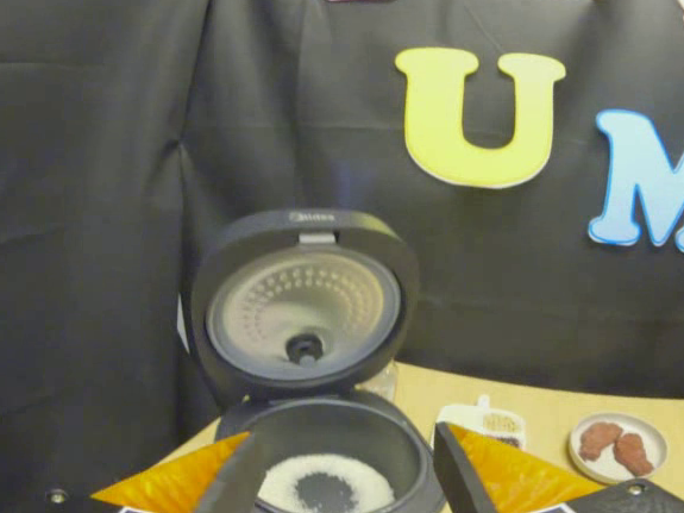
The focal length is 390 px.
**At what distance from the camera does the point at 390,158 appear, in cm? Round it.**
The point at 390,158 is at a depth of 76 cm.

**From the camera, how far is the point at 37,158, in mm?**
The camera is separated from the point at 37,158 by 555 mm.

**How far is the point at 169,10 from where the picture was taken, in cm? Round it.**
The camera is separated from the point at 169,10 by 69 cm.

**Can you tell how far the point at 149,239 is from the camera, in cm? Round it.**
Measured from the camera, the point at 149,239 is 81 cm away.

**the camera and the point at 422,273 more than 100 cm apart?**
No.

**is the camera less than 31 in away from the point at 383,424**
Yes.

